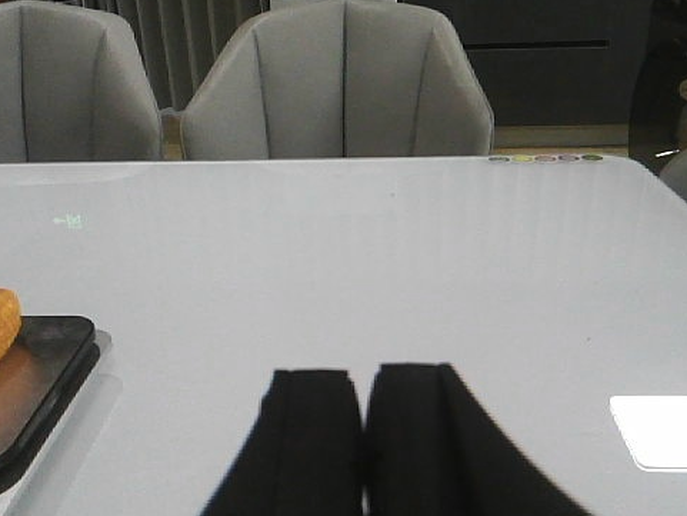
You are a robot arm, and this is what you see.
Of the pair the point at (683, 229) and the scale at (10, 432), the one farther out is the point at (683, 229).
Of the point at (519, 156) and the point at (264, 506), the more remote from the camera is the point at (519, 156).
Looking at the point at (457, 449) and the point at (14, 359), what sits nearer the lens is the point at (457, 449).
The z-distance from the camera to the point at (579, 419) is 41.6 cm.
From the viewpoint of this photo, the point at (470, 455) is 8.9 cm away.
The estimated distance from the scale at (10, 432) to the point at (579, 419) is 30.8 cm.
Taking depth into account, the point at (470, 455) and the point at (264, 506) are 2.6 cm apart.
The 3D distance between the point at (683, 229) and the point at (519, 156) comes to 25.0 cm.
